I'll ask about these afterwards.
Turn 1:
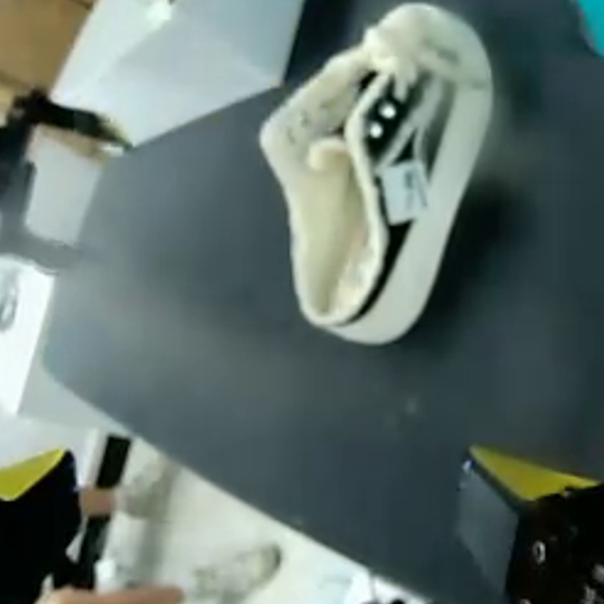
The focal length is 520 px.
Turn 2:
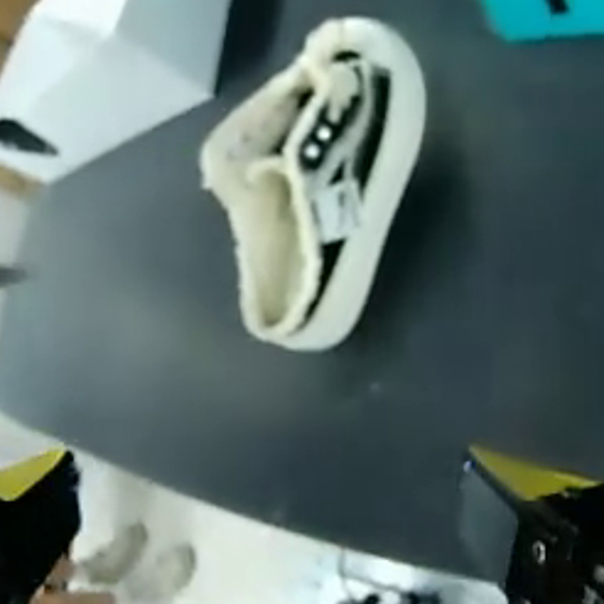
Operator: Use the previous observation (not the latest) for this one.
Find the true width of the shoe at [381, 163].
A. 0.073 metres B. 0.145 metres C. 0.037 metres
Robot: B
